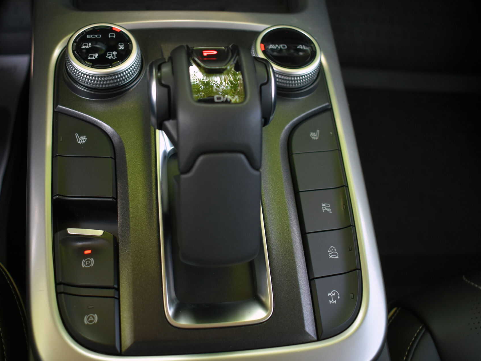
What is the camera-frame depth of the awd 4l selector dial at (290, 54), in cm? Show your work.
Edges: (252, 55), (320, 55)
True span across the line of sight ≈ 5.1 cm
Span in the image = 320 - 252 = 68 px
Focal length ≈ 520 px
Depth = focal length * true span / span in the image = 520 * 5.1 / 68 = 39.0 cm
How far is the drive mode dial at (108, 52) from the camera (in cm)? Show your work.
Edges: (65, 56), (141, 56)
True span across the line of sight ≈ 5.4 cm
Span in the image = 141 - 65 = 76 px
Depth = focal length * true span / span in the image = 520 * 5.4 / 76 = 36.9 cm
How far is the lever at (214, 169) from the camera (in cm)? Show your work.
Edges: (214, 46), (214, 266)
True span across the line of sight ≈ 13.0 cm
Span in the image = 266 - 46 = 220 px
Depth = focal length * true span / span in the image = 520 * 13.0 / 220 = 30.7 cm
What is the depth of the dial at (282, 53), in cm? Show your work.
Edges: (252, 53), (321, 53)
True span across the line of sight ≈ 5.2 cm
Span in the image = 321 - 252 = 69 px
Depth = focal length * true span / span in the image = 520 * 5.2 / 69 = 39.2 cm
